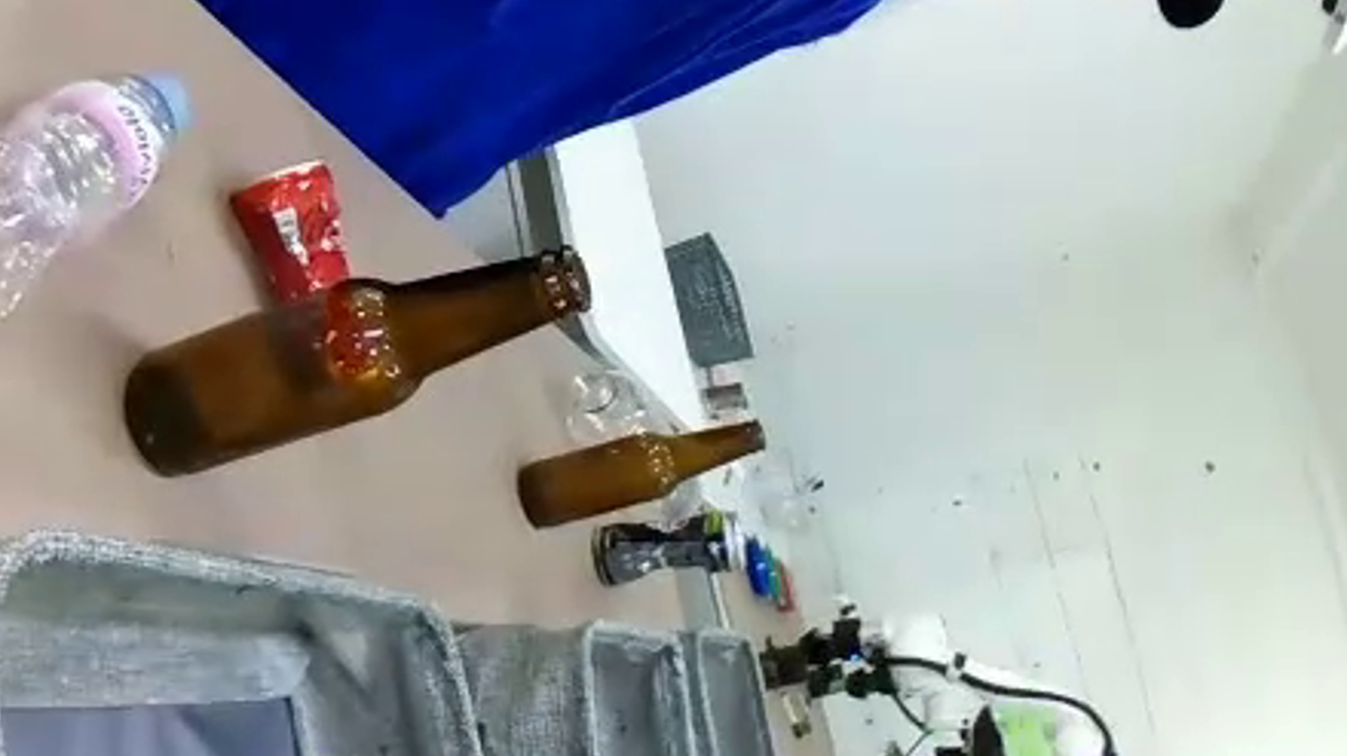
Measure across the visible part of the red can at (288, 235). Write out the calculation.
Real size ≈ 4.7 cm
Edges: (252, 251), (337, 215)
Size in the image = √((337 − 252)² + (251 − 215)²) = 92 px
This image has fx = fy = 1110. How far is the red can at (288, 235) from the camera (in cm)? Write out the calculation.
Distance = focal length × real size ÷ size in the image = 1110 × 4.7 ÷ 92 = 56.7 cm
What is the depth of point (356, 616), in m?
0.453
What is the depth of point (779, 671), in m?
2.251
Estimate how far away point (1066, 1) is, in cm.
224.5
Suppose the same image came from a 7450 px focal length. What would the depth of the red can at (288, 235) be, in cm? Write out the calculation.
Distance = focal length × real size ÷ size in the image = 7450 × 4.7 ÷ 92 = 380.6 cm
